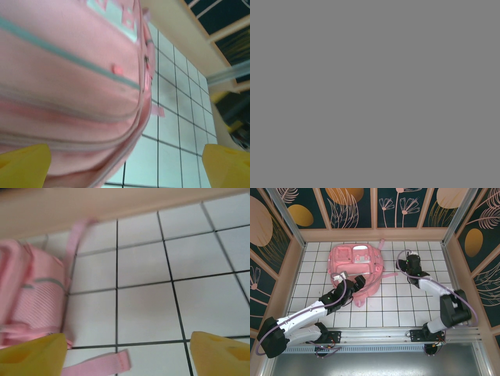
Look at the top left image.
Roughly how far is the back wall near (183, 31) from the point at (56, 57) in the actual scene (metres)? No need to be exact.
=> approx. 0.57 m
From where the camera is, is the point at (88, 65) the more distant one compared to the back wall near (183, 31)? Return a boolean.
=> false
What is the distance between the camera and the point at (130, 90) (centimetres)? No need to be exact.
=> approx. 21 cm
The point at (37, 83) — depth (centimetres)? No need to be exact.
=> approx. 13 cm
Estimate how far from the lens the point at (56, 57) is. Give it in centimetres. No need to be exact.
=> approx. 15 cm
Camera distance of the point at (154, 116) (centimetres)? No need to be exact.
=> approx. 39 cm
